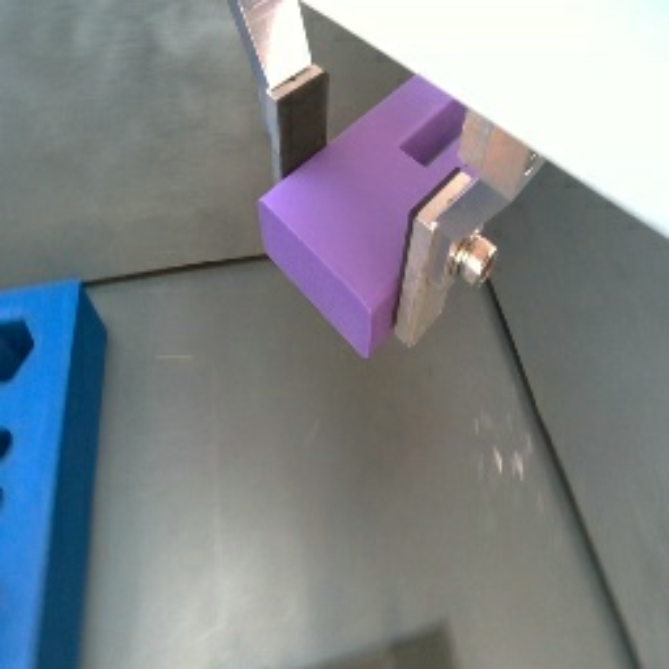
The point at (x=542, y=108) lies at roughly 6.7 centimetres from the camera.
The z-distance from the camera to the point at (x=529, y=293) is 34.1 centimetres.
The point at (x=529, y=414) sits 32.3 centimetres from the camera.
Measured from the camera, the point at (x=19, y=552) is 22.2 centimetres away.
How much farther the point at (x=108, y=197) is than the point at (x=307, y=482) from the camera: 5.1 centimetres.
